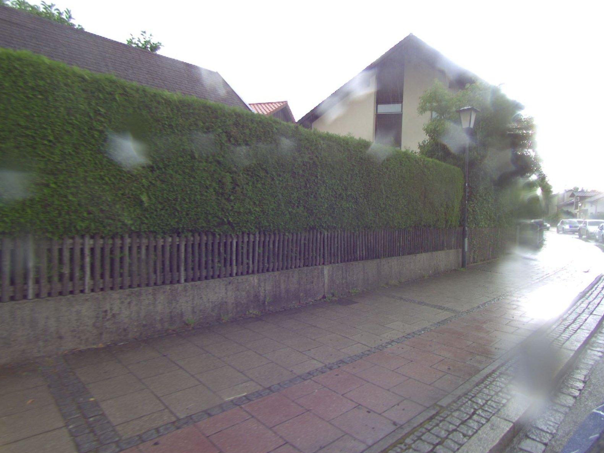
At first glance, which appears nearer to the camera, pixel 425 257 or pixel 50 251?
pixel 50 251

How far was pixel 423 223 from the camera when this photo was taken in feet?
27.8

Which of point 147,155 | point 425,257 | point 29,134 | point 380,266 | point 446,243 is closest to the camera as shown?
point 29,134

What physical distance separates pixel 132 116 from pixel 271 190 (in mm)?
1980

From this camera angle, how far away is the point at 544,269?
10.5 metres

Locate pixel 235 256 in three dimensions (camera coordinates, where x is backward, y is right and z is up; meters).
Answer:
(-5.06, -0.88, -0.38)

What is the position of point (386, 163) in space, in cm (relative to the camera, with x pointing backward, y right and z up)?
(-726, 163, 116)

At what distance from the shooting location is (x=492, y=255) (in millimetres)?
12149

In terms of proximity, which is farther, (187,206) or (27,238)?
(187,206)

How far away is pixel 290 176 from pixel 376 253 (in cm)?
264

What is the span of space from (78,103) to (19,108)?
0.47 meters

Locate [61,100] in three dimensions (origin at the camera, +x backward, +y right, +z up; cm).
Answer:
(-348, -221, 112)

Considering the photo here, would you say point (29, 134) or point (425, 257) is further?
point (425, 257)

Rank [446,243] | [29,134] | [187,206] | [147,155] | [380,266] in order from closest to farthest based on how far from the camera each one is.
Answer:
1. [29,134]
2. [147,155]
3. [187,206]
4. [380,266]
5. [446,243]

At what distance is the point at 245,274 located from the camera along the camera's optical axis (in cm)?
500

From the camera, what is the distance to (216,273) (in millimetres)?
4721

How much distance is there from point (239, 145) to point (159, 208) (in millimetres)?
1336

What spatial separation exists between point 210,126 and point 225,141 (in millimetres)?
253

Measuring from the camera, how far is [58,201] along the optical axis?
343 centimetres

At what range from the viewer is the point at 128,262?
4029 millimetres

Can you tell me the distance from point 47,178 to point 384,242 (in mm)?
5775

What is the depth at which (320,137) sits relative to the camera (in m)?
6.11

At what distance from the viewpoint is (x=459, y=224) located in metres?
10.4
